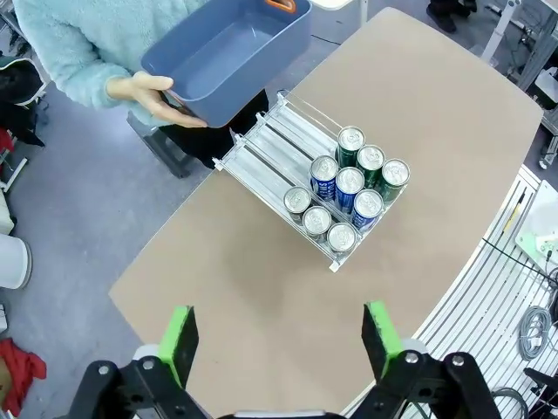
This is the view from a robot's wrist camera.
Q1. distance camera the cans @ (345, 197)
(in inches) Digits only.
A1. 22.2

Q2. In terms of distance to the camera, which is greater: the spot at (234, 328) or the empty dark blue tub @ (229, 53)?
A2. spot at (234, 328)

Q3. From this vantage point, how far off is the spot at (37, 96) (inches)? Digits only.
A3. 74.8

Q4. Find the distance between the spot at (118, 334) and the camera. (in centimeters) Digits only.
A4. 157.8

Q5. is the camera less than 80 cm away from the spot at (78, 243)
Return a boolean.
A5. false

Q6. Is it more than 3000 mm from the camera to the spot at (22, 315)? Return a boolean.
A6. false

